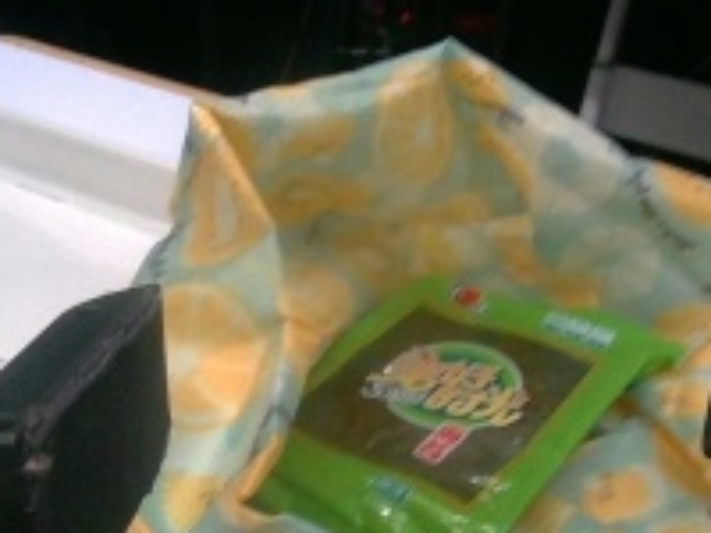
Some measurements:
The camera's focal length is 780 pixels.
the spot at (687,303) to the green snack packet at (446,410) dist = 11.1 cm.
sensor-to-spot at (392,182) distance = 30.1 cm.
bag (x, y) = (392,161)
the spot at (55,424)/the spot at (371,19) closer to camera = The spot at (55,424).
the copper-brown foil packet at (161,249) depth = No copper-brown foil packet in this image.
